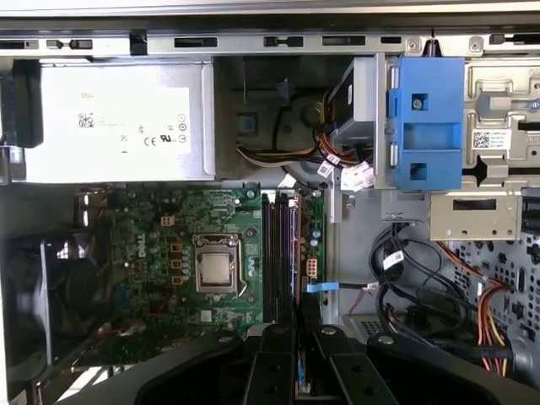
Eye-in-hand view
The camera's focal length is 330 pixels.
Measured across, the processor socket comes to 2.0 inches.
Comparing the processor socket and the grey box at (x=130, y=121), the smaller distance from the camera belongs to the grey box.
